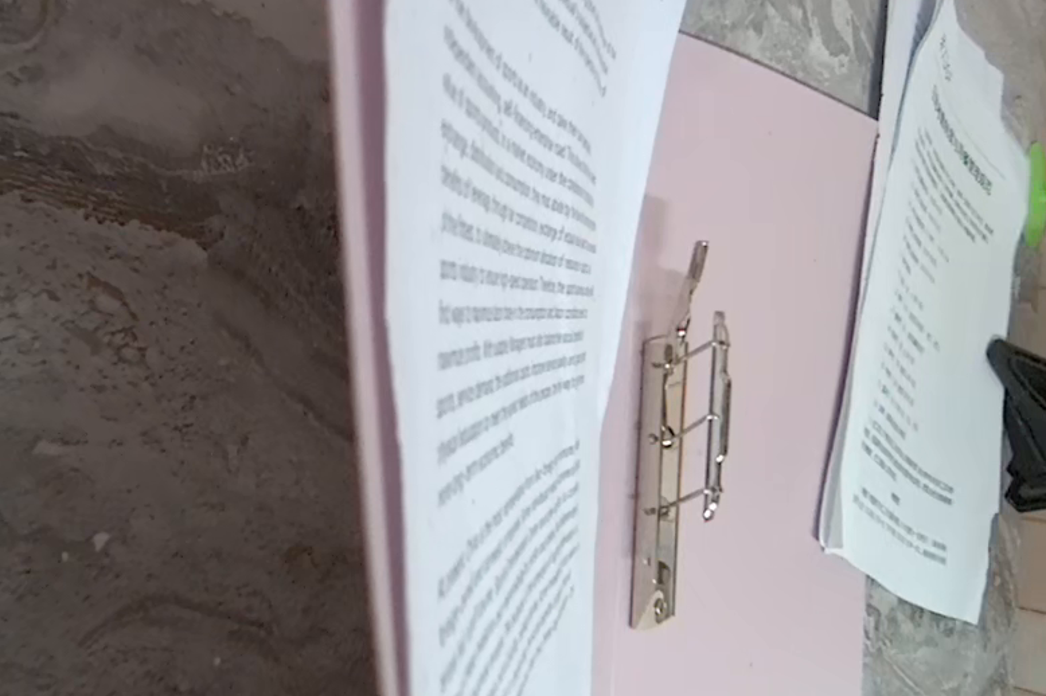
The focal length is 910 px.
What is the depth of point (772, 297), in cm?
39.0
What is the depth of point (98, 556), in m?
0.19
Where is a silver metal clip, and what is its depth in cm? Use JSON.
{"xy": [666, 425], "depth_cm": 32.8}
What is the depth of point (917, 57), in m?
0.50
